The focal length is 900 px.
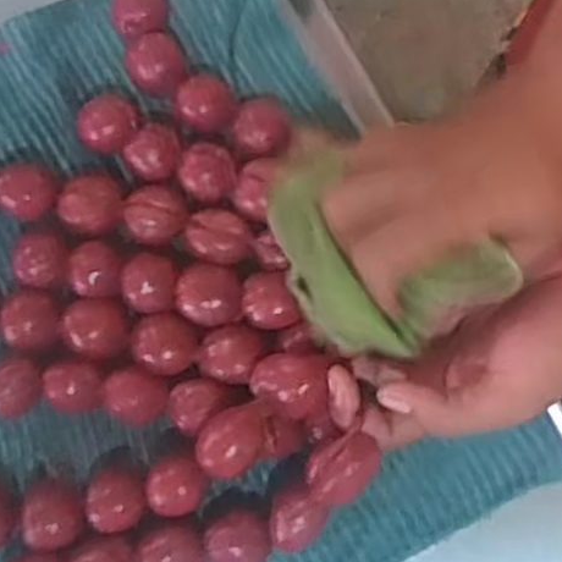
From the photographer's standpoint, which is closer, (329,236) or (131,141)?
(329,236)

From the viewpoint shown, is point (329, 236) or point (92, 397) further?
point (92, 397)

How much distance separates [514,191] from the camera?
429 millimetres

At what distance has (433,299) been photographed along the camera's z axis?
1.458ft

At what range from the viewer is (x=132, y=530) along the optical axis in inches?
19.51

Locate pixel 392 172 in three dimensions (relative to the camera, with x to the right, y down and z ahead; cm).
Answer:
(5.4, -5.3, 43.9)

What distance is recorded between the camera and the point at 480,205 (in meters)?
0.430

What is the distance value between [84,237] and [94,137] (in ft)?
0.192

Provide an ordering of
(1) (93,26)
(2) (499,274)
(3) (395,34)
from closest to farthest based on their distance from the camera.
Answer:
1. (2) (499,274)
2. (1) (93,26)
3. (3) (395,34)

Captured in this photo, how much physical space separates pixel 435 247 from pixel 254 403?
127 millimetres

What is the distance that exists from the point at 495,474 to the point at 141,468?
20.0 cm

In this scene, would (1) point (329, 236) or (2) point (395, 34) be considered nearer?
(1) point (329, 236)

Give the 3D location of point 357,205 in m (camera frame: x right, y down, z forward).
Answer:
(0.037, -0.037, 0.441)

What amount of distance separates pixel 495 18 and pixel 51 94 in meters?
0.980

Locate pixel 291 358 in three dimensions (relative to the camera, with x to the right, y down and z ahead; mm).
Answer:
(5, 41, 484)

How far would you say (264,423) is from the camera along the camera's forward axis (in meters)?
0.474

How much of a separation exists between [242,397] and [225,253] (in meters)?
0.080

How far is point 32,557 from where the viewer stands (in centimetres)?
48.9

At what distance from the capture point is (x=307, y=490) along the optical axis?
485mm

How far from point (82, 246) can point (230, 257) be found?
0.083 m

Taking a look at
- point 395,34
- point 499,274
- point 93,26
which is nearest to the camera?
point 499,274

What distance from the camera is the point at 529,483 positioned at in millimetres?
517

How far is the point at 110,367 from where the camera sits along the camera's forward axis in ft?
1.643
